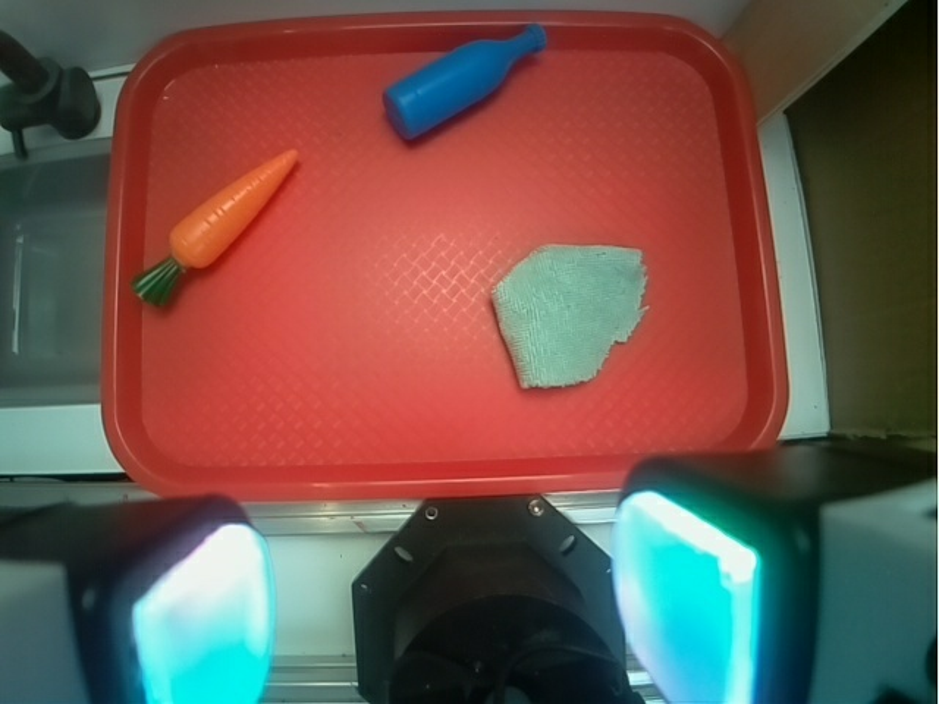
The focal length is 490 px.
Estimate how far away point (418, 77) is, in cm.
27.4
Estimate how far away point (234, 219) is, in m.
0.278
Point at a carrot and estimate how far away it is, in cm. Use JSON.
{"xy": [228, 220], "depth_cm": 27.7}
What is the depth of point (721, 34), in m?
0.306
